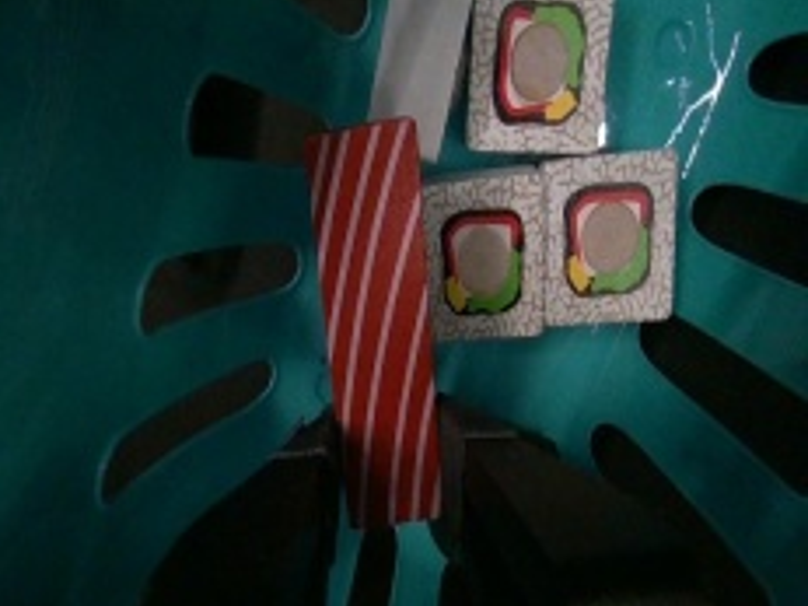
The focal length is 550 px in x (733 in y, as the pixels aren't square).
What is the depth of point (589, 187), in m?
0.15
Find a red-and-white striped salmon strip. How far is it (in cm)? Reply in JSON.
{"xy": [365, 183], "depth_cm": 12.0}
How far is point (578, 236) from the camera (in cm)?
15.0
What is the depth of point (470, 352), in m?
0.19
